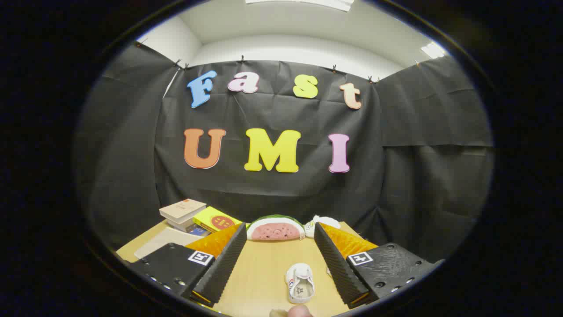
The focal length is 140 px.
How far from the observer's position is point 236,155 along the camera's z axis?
0.88 metres

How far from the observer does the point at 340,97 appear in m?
0.96

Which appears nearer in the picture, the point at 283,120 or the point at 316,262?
the point at 316,262

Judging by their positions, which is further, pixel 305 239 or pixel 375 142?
pixel 375 142

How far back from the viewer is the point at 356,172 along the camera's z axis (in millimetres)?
970

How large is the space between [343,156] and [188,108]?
1.26 metres

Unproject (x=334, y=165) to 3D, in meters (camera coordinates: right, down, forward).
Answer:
(0.339, 0.035, 0.946)

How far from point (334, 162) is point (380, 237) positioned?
2.807 feet

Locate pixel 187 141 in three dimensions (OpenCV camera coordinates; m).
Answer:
(-0.707, -0.160, 0.834)

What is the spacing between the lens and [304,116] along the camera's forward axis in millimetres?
931

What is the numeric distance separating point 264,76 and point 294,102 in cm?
36.1

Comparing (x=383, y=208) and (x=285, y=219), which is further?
(x=383, y=208)

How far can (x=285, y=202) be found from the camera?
90.2cm

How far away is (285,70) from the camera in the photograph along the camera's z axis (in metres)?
0.91

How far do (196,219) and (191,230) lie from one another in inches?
3.38

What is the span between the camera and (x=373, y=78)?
3.259ft

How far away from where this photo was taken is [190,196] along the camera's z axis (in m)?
0.81
